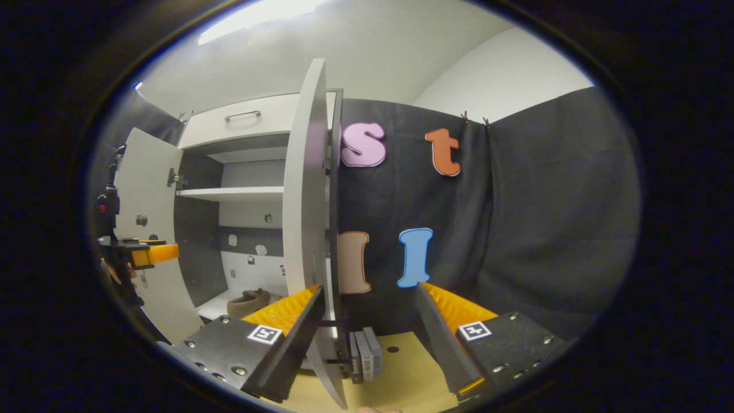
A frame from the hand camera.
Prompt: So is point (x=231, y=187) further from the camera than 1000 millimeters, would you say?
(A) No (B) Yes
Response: A

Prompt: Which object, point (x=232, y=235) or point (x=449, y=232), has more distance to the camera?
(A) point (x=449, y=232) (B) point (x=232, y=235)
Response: A

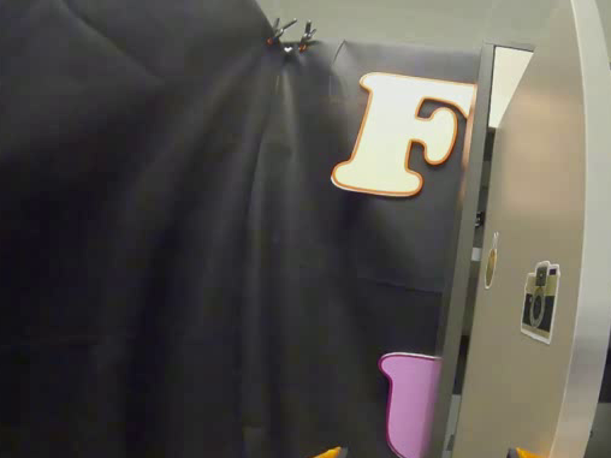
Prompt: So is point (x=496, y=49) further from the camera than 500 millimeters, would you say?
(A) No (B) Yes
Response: A

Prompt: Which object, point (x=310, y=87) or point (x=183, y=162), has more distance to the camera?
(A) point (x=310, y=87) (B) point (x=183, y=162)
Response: A

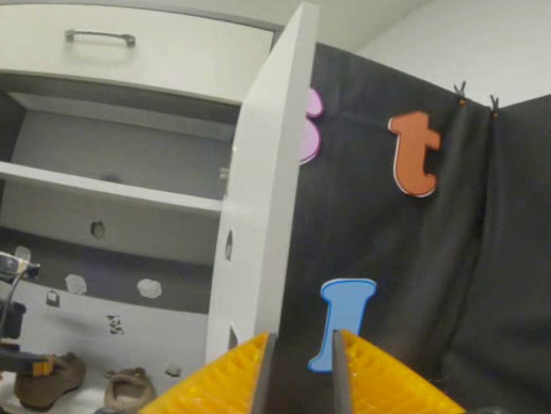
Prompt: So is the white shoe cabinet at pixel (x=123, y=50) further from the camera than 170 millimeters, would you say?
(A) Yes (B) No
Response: A

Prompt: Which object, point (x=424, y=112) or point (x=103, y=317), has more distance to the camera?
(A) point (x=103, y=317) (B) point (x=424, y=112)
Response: B

